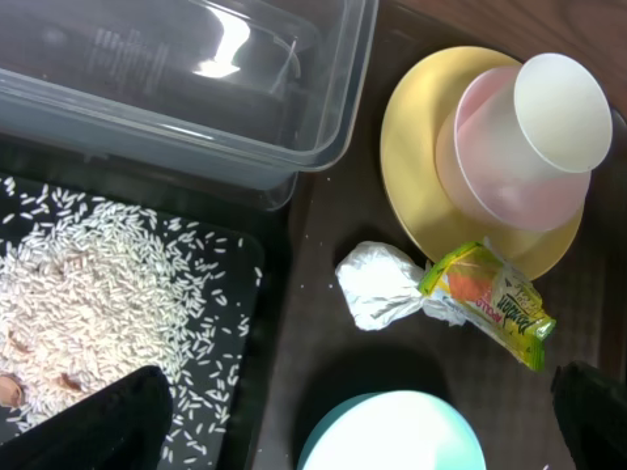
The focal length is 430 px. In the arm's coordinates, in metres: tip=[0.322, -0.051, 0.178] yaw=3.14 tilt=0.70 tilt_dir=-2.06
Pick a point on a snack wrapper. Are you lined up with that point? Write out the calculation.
Snack wrapper: at (474, 289)
Spot straight below the gripper: (248, 331)
Gap right in the image ~ 0.140 m
Gap up in the image ~ 0.027 m
Image right, in the arm's axes = (cos(yaw), sin(yaw)) = (cos(3.14), sin(3.14)) = (-1.000, 0.002)
Image up, in the arm's axes = (-sin(yaw), cos(yaw)) = (-0.002, -1.000)
Move = gap right * image right + gap up * image up = 0.140 * (-1.000, 0.002) + 0.027 * (-0.002, -1.000) = (-0.140, -0.027) m
New position = tip + move = (0.322, -0.051) + (-0.140, -0.027) = (0.182, -0.078) m
Distance to move = sqrt((-0.140)**2 + (-0.027)**2) = 0.143 m
Lined up (within 0.02 m)? 0.143 >= 0.02, so no
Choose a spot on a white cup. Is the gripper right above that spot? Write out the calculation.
White cup: at (534, 136)
Spot straight below the gripper: (248, 331)
Gap right in the image ~ 0.148 m
Gap up in the image ~ 0.115 m
Image right, in the arm's axes = (cos(yaw), sin(yaw)) = (cos(3.14), sin(3.14)) = (-1.000, 0.002)
Image up, in the arm's axes = (-sin(yaw), cos(yaw)) = (-0.002, -1.000)
Move = gap right * image right + gap up * image up = 0.148 * (-1.000, 0.002) + 0.115 * (-0.002, -1.000) = (-0.148, -0.115) m
New position = tip + move = (0.322, -0.051) + (-0.148, -0.115) = (0.174, -0.166) m
Distance to move = sqrt((-0.148)**2 + (-0.115)**2) = 0.187 m
Lined up (within 0.02 m)? 0.187 >= 0.02, so no
